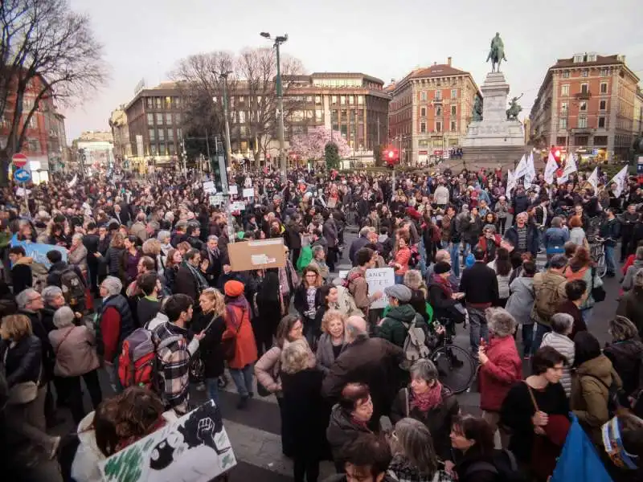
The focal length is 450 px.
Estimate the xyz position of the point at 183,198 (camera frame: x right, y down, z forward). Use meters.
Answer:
(-7.19, -2.24, 23.58)

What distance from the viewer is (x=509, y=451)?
3.95m

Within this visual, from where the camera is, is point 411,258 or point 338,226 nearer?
point 411,258

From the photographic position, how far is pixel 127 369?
4195 millimetres

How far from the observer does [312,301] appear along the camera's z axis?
6.35 meters

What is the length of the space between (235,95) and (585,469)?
184ft

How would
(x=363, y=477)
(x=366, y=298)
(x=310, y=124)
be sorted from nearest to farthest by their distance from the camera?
(x=363, y=477) → (x=366, y=298) → (x=310, y=124)

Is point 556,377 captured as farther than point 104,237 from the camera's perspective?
No

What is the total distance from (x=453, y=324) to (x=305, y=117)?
56965 millimetres

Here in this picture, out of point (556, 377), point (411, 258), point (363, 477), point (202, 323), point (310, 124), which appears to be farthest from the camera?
point (310, 124)

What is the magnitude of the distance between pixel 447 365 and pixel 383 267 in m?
1.67

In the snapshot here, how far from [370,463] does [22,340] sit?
3.63 meters

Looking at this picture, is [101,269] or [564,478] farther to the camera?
[101,269]

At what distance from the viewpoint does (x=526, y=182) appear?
56.7 feet

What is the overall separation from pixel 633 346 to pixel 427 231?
726 cm

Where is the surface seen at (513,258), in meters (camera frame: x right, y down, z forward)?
(3.08, 0.28, 7.27)

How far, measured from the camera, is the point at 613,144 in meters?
76.9

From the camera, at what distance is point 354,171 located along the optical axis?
51.8 metres

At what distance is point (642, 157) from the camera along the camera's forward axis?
25.0 meters

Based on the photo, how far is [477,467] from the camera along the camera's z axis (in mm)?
2682

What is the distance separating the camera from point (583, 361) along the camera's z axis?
3748 mm

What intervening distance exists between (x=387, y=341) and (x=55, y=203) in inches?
716

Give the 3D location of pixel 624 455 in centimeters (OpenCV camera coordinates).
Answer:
(186, 132, 277)
